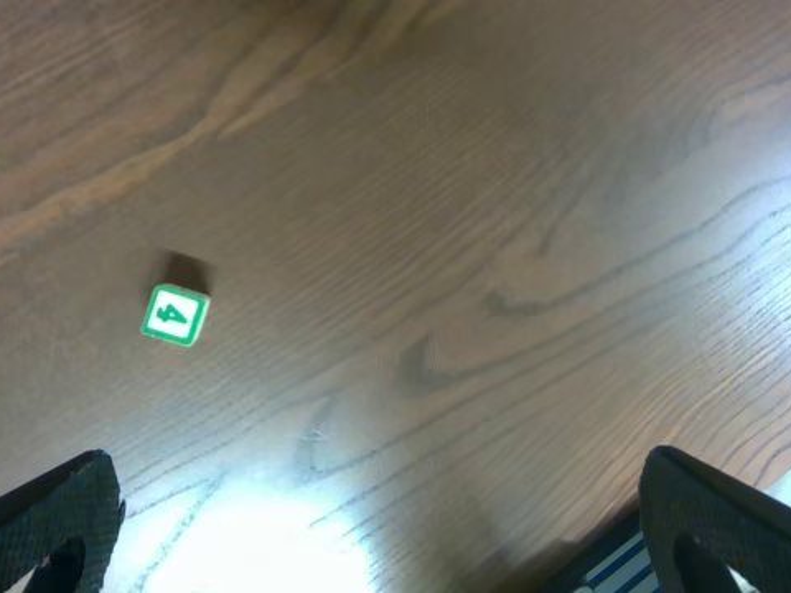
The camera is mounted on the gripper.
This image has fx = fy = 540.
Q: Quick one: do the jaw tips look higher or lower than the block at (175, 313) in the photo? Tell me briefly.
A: In the photo, the jaw tips appear lower than the block at (175, 313).
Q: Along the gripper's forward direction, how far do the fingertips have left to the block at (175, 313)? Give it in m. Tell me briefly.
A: 0.202m or so.
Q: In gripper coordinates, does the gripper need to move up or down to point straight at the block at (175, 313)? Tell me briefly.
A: Move the gripper down.
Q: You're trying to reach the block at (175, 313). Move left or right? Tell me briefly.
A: Confirmed: left.
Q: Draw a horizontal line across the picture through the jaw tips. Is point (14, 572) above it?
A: No.
